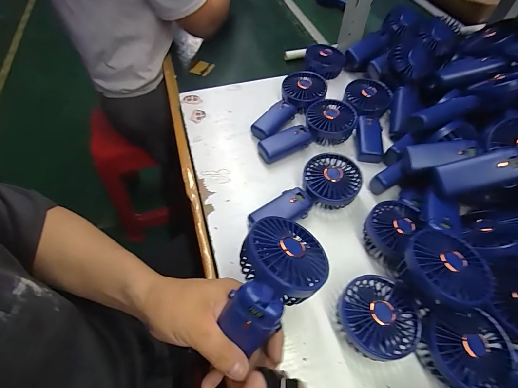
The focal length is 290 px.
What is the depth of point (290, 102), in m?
0.516
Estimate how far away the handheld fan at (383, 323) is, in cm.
33.0
